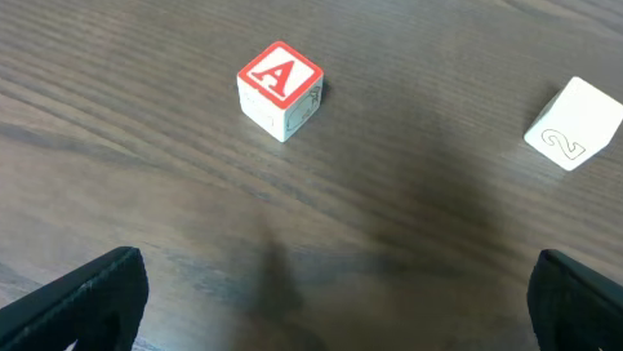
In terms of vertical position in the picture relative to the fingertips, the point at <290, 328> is further down.
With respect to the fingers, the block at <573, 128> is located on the right.
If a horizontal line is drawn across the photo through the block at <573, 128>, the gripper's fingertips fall below it.
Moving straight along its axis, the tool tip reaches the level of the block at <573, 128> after 10.9 centimetres.
